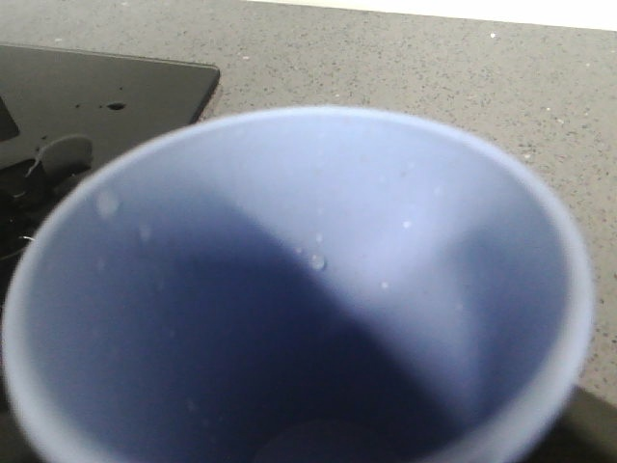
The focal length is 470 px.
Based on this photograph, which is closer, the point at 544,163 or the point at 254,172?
the point at 254,172

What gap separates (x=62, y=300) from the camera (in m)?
0.07

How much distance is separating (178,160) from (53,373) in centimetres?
4.5

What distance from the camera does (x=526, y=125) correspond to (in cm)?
27.7

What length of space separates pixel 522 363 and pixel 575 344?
0.52 inches

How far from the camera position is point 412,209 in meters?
0.10

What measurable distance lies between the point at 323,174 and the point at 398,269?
2.8 centimetres

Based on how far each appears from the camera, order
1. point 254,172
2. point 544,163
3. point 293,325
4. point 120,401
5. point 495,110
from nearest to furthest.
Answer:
point 120,401 → point 254,172 → point 293,325 → point 544,163 → point 495,110

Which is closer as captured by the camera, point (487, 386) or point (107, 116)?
point (487, 386)

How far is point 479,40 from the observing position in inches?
13.25

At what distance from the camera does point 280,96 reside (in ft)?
0.94

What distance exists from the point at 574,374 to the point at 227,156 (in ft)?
0.23

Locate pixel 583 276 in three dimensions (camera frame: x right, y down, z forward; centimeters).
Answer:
(4.2, 0.8, 7.2)

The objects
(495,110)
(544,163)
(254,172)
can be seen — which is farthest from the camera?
(495,110)

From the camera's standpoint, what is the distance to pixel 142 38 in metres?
0.33

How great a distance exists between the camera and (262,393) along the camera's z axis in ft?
0.43

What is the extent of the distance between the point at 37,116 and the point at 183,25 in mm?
128

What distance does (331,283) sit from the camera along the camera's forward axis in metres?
0.12

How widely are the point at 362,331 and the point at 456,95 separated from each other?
21.8 centimetres

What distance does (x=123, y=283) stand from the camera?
87 mm

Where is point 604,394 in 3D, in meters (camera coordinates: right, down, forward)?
(0.110, 0.064, 0.175)

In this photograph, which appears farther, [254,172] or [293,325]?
[293,325]

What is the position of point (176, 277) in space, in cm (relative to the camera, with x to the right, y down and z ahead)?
(-2.7, 1.2, 9.9)
